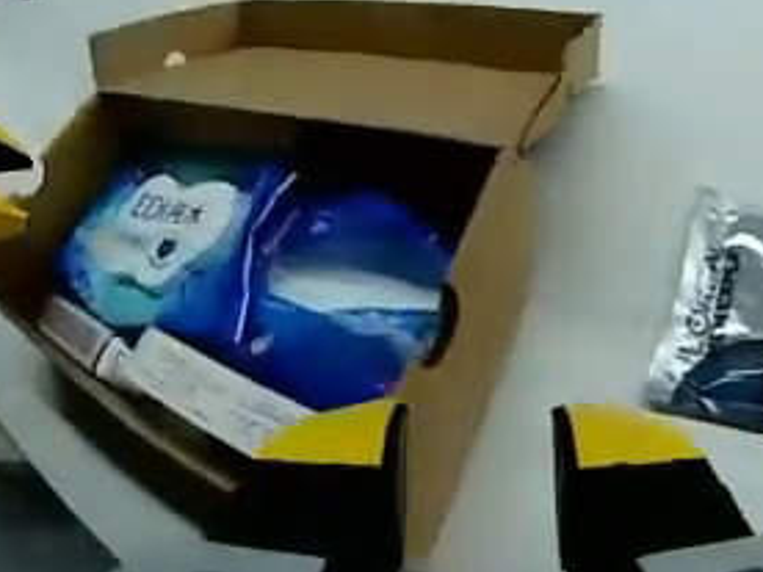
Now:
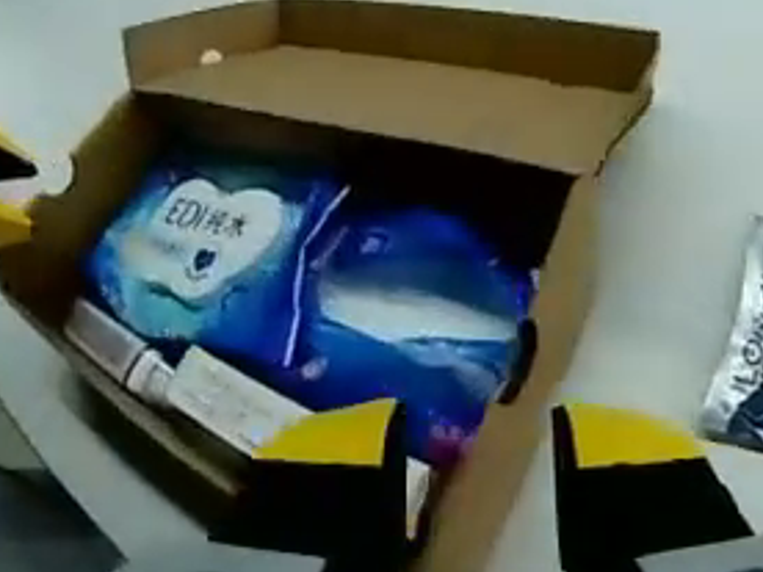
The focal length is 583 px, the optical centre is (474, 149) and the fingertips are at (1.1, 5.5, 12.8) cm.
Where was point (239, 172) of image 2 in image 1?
[199, 166]
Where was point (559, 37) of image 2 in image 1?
[501, 24]
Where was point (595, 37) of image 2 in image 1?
[536, 22]
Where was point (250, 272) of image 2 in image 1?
[205, 257]
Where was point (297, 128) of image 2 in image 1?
[254, 121]
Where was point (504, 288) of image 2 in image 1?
[441, 264]
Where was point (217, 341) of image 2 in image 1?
[176, 324]
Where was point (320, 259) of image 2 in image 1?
[271, 244]
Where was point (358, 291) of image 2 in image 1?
[304, 271]
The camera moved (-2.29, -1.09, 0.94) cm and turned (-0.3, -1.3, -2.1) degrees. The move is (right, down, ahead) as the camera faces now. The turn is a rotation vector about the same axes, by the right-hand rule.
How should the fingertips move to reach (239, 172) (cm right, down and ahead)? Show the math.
Same point in image 1: (199, 166)
Lens distortion: too large to triangulate
Estimated depth ~ 31.9 cm
Right of the camera ~ -13.7 cm
Down from the camera ~ 1.3 cm
From the fingertips = (right, down, depth) - fingertips = (-13.7, 1.3, 31.9) - (1.1, 5.5, 12.8) = (-14.8, -4.2, 19.1) cm
Between the fingers? no
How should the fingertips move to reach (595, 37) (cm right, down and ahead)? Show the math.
Same point in image 1: (536, 22)
Lens distortion: small
Without the rotation = (536, 22) rotated by (0.3, 1.3, 2.1) degrees = (554, 21)
Shift in x = 554 - 595 = -41 px
Pixels from centre = 554 - 474 = 80 px
Depth = (focal length * move right - pixels from centre * move ahead) / shift = (583 * (-2.29) - 80 * 0.94) / (-41) = (-1335.07 - 75.2) / (-41) = -1410.27 / (-41) = 34.4 cm
Right of the camera ~ 7.4 cm
Down from the camera ~ -6.9 cm
From the fingertips = (right, down, depth) - fingertips = (7.4, -6.9, 34.4) - (1.1, 5.5, 12.8) = (6.3, -12.4, 21.6) cm
Between the fingers? no
